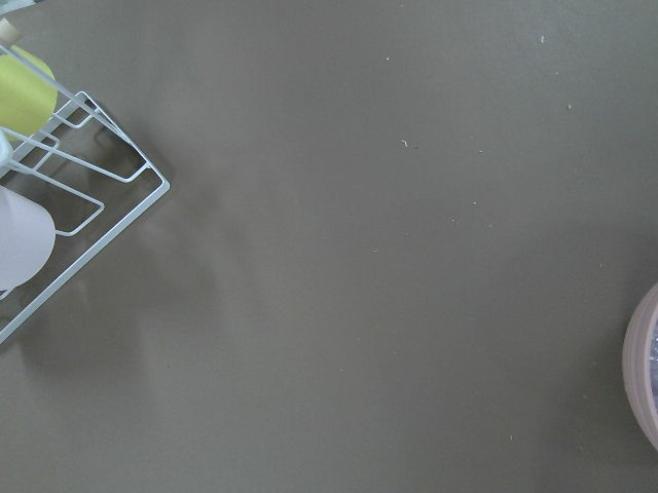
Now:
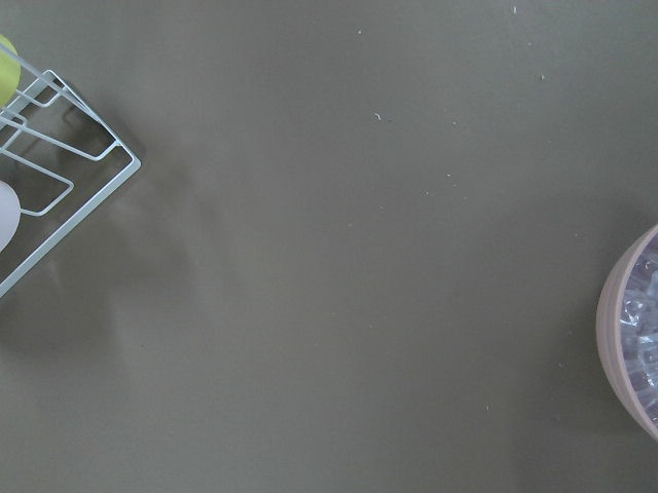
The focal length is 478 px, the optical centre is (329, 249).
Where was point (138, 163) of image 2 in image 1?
[167, 185]
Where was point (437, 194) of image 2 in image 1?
[463, 221]
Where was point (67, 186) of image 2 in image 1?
[97, 207]
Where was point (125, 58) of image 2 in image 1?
[157, 81]
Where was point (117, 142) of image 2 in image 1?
[148, 164]
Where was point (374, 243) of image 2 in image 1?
[399, 269]
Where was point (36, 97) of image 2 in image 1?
[68, 117]
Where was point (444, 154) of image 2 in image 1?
[470, 182]
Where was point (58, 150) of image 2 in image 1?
[88, 171]
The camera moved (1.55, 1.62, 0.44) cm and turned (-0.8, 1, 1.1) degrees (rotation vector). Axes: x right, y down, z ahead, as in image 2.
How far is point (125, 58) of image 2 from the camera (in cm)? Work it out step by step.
In image 1: (157, 81)
Lens distortion: small
Without the rotation = (157, 81) rotated by (0.8, -1, -1.1) degrees = (143, 76)
Disparity in x = 143 - 125 = 18 px
Pixels from centre = 143 - 329 = -186 px
Depth = (focal length · move right - pixels from centre · move ahead) / disparity = (478 · 1.55 - (-186) · 0.44) / 18 = (740.9 - (-81.84)) / 18 = 822.74 / 18 = 45.7 cm
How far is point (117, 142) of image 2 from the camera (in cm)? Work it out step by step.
In image 1: (148, 164)
Lens distortion: small
Without the rotation = (148, 164) rotated by (0.8, -1, -1.1) degrees = (136, 160)
Disparity in x = 136 - 117 = 19 px
Pixels from centre = 136 - 329 = -193 px
Depth = (focal length · move right - pixels from centre · move ahead) / disparity = (478 · 1.55 - (-193) · 0.44) / 19 = (740.9 - (-84.92)) / 19 = 825.82 / 19 = 43.5 cm
